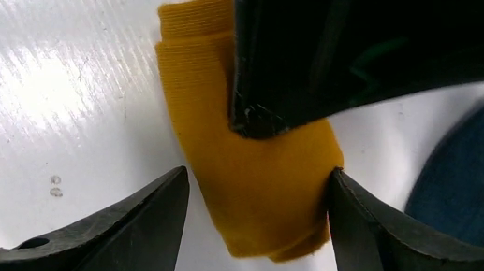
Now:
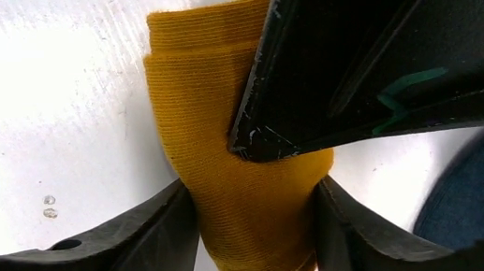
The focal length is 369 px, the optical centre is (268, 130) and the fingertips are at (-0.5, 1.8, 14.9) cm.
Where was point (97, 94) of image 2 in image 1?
[99, 81]
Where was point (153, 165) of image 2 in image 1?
[151, 146]
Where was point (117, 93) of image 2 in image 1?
[117, 79]
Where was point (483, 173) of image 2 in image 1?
[469, 153]
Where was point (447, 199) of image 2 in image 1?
[434, 179]
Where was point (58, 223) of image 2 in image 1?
[63, 202]
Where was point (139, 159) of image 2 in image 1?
[139, 140]
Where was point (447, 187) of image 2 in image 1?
[435, 167]
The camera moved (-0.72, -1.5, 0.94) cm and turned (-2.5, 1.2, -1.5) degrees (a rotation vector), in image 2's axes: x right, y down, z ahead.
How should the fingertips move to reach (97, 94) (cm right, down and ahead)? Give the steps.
Same point in image 1: (99, 81)
Lens distortion: small
With the camera's turn undone = (99, 81) rotated by (2.5, -1.2, 1.5) degrees = (90, 59)
Shift in y = 59 - 94 = -35 px
Pixels from centre = 59 - 130 = -71 px
Depth = (focal length * move down - pixels from centre * move ahead) / shift = (369 * (-1.5) - (-71) * 0.94) / (-35) = (-553.5 - (-66.74)) / (-35) = -486.76 / (-35) = 13.9 cm
Right of the camera = (x - centre x) * depth / focal length = (97 - 268) * 13.9 / 369 = -6.4 cm
Down from the camera = (y - centre y) * depth / focal length = (94 - 130) * 13.9 / 369 = -1.4 cm
Offset = (right, down, depth) - fingertips = (-6.4, -1.4, 13.9) - (-0.5, 1.8, 14.9) = (-5.9, -3.2, -1.0) cm
Between the fingers? no
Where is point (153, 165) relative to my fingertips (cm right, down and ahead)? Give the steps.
Same point in image 1: (151, 146)
Lens distortion: small
With the camera's turn undone = (151, 146) rotated by (2.5, -1.2, 1.5) degrees = (142, 127)
Shift in y = 127 - 165 = -38 px
Pixels from centre = 127 - 130 = -3 px
Depth = (focal length * move down - pixels from centre * move ahead) / shift = (369 * (-1.5) - (-3) * 0.94) / (-38) = (-553.5 - (-2.82)) / (-38) = -550.68 / (-38) = 14.5 cm
Right of the camera = (x - centre x) * depth / focal length = (153 - 268) * 14.5 / 369 = -4.5 cm
Down from the camera = (y - centre y) * depth / focal length = (165 - 130) * 14.5 / 369 = 1.4 cm
Offset = (right, down, depth) - fingertips = (-4.5, 1.4, 14.5) - (-0.5, 1.8, 14.9) = (-4.0, -0.4, -0.4) cm
Between the fingers? maybe
